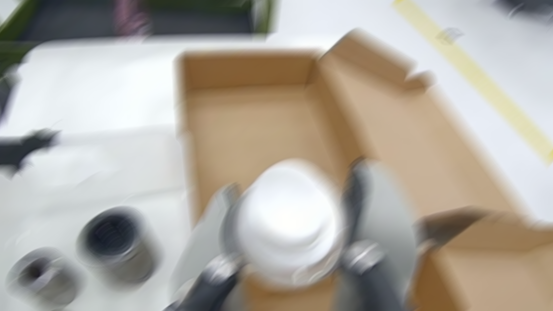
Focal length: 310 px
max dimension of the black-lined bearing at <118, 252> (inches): 3
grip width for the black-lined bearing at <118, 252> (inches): 2
